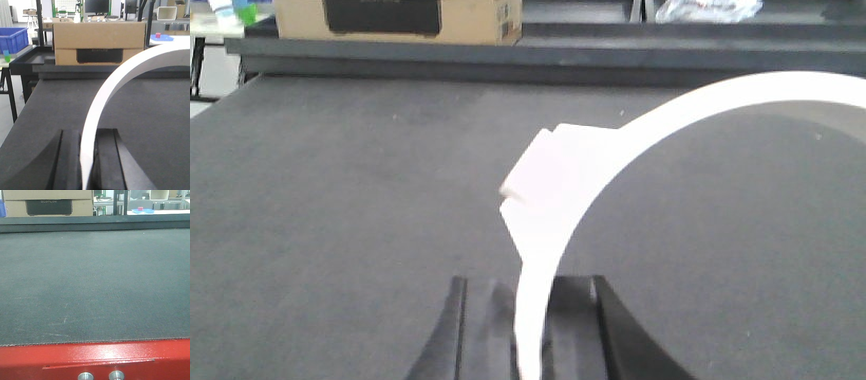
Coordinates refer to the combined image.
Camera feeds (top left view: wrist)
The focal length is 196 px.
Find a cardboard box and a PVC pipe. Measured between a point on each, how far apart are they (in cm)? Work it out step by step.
Cardboard box: pixel (98, 41), depth ≈ 99.6 cm
PVC pipe: pixel (120, 77), depth ≈ 11.3 cm
Gap across the image ≈ 22.4 cm
Depth gap = 99.6 - 11.3 = 88.3 cm
Straight-line distance = sqrt(gap across the image^2 + depth gap^2) = sqrt(22.4^2 + 88.3^2) = 91.1 cm
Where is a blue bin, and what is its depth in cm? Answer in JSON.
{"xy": [0, 39], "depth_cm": 154.8}
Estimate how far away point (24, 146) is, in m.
0.570
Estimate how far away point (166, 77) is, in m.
1.046
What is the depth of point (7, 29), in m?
1.877
